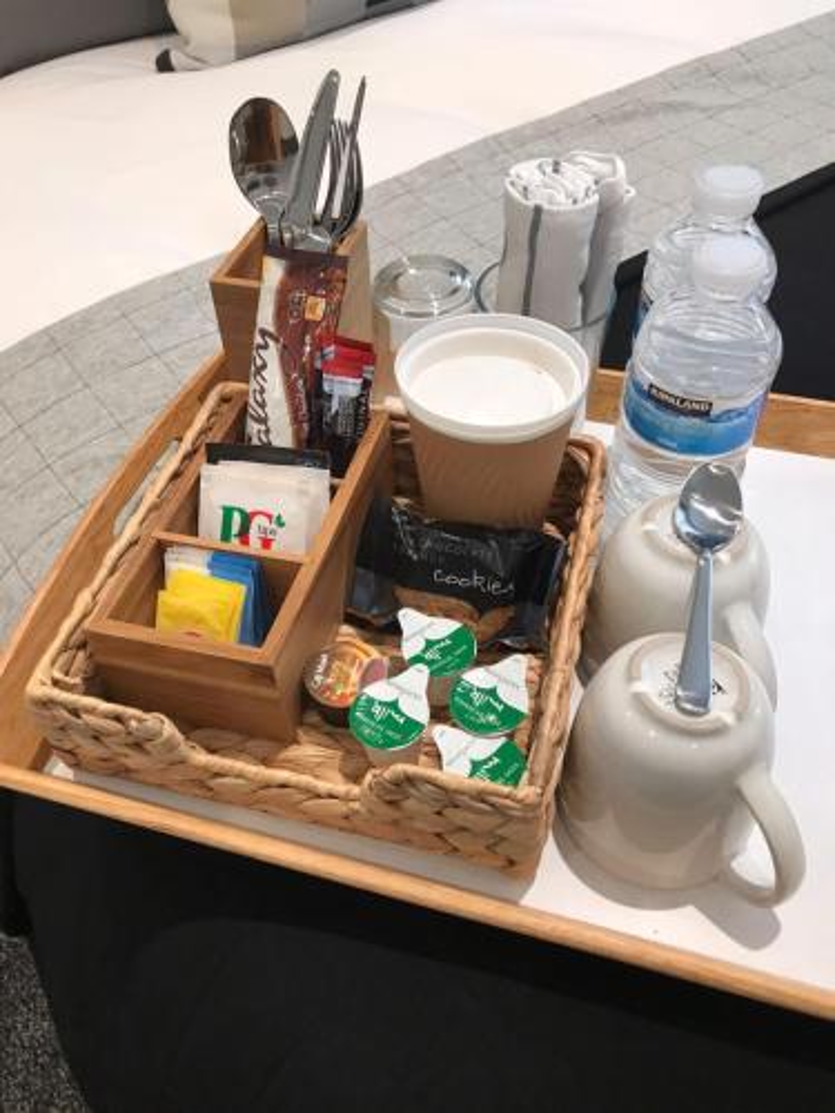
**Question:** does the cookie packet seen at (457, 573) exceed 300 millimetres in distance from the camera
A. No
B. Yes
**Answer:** B

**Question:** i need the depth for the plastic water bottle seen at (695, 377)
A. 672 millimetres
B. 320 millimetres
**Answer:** A

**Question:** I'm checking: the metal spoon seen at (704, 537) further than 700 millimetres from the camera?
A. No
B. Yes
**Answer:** A

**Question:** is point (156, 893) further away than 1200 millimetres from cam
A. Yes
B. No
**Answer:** B

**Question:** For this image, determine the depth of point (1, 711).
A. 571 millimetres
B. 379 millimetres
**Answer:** A

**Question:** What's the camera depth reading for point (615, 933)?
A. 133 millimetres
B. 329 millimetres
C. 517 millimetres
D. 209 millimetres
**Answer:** C

